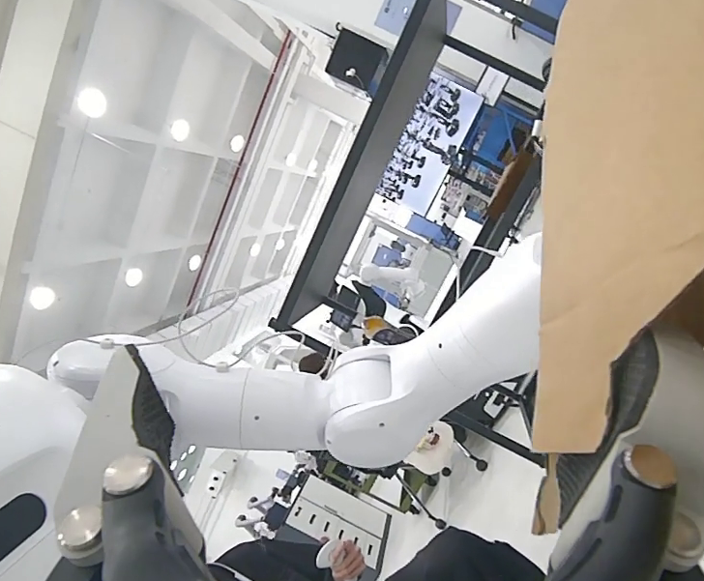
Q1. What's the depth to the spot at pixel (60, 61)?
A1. I'd estimate 320.4 cm.

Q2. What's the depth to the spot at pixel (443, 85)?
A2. I'd estimate 328.6 cm.

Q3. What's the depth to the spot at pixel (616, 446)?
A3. I'd estimate 7.5 cm.

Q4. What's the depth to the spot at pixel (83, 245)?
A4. I'd estimate 438.5 cm.

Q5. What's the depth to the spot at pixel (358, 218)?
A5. I'd estimate 109.7 cm.

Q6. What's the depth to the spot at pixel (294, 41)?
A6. I'd estimate 513.1 cm.

